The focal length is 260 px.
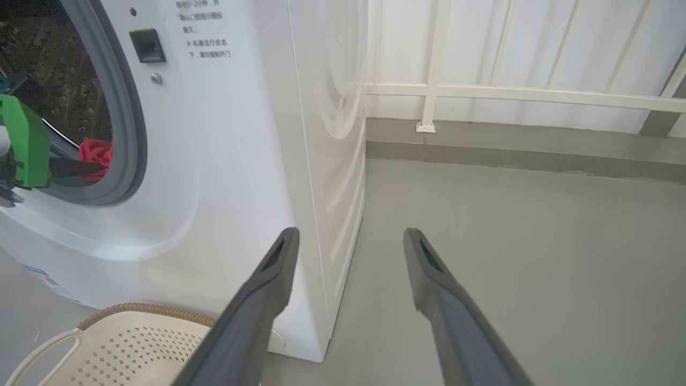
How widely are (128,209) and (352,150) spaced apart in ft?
1.179

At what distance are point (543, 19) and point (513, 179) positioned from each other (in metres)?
0.554

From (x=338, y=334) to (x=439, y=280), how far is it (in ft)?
1.545

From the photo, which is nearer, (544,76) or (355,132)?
(355,132)

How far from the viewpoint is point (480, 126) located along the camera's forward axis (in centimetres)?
110.9

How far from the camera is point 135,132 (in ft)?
0.782

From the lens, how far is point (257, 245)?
10.77 inches

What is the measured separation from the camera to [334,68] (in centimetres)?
31.4

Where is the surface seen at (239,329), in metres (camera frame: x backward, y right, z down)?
(-0.065, -0.025, 0.028)

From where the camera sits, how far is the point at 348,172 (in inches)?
19.03

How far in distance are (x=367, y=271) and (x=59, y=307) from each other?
70.7cm

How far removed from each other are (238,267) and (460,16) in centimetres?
112.0

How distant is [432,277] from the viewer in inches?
3.20

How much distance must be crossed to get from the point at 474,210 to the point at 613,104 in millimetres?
712

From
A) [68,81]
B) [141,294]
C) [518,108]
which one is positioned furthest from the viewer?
[518,108]

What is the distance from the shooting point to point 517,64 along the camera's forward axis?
95.0cm

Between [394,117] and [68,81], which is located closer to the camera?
[68,81]

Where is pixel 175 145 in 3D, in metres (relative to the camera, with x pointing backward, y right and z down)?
(-0.239, -0.152, -0.064)

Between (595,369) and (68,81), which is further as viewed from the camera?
(68,81)

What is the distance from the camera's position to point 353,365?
1.503ft

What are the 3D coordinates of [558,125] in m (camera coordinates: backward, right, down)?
(-1.081, 0.920, -0.381)

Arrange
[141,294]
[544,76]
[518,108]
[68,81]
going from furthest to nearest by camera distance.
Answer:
[518,108] > [544,76] > [68,81] > [141,294]

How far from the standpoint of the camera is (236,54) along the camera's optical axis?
6.36 inches
